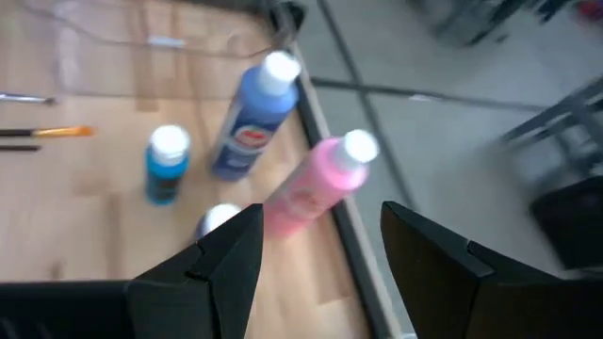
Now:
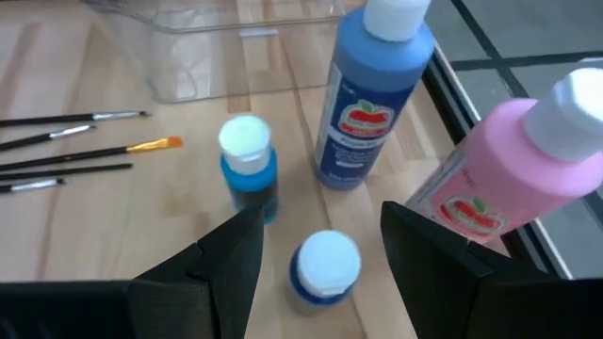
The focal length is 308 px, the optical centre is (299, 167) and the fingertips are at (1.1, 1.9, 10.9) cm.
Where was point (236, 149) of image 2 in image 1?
[165, 149]
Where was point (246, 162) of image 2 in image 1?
[169, 158]
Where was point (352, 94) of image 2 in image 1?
[246, 120]
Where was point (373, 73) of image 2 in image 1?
[260, 112]
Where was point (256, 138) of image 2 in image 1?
[180, 142]
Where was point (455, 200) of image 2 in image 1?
[300, 190]
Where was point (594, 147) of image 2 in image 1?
[357, 167]
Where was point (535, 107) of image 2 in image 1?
[335, 147]
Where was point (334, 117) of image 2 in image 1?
[232, 132]
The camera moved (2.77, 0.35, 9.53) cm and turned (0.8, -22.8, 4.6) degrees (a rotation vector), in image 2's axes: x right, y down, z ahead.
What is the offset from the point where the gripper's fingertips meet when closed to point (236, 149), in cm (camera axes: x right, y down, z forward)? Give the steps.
In image 1: (165, 149)
Lens distortion: small
Without the rotation = (165, 149) rotated by (-0.8, 22.8, -4.6) degrees = (294, 160)
Disparity in x = 294 - 236 = 58 px
Pixels from centre = 294 - 299 = -5 px
Depth = (focal length * move right - pixels from centre * move ahead) / disparity = (308 * 2.77 - (-5) * 9.53) / 58 = (853.16 - (-47.65)) / 58 = 900.81 / 58 = 15.5 cm
Right of the camera = (x - centre x) * depth / focal length = (236 - 299) * 15.5 / 308 = -3.2 cm
Down from the camera = (y - centre y) * depth / focal length = (149 - 167) * 15.5 / 308 = -0.9 cm
From the fingertips = (right, down, depth) - fingertips = (-3.2, -0.9, 15.5) - (1.1, 1.9, 10.9) = (-4.3, -2.8, 4.6) cm
Is that point where the fingertips would close? no
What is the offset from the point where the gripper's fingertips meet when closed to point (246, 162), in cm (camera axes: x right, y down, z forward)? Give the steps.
In image 1: (169, 158)
Lens distortion: small
Without the rotation = (169, 158) rotated by (-0.8, 22.8, -4.6) degrees = (298, 168)
Disparity in x = 298 - 246 = 52 px
Pixels from centre = 298 - 299 = -1 px
Depth = (focal length * move right - pixels from centre * move ahead) / disparity = (308 * 2.77 - (-1) * 9.53) / 52 = (853.16 - (-9.53)) / 52 = 862.69 / 52 = 16.6 cm
Right of the camera = (x - centre x) * depth / focal length = (246 - 299) * 16.6 / 308 = -2.9 cm
Down from the camera = (y - centre y) * depth / focal length = (162 - 167) * 16.6 / 308 = -0.3 cm
From the fingertips = (right, down, depth) - fingertips = (-2.9, -0.3, 16.6) - (1.1, 1.9, 10.9) = (-4.0, -2.2, 5.7) cm
Is that point where the fingertips would close? no
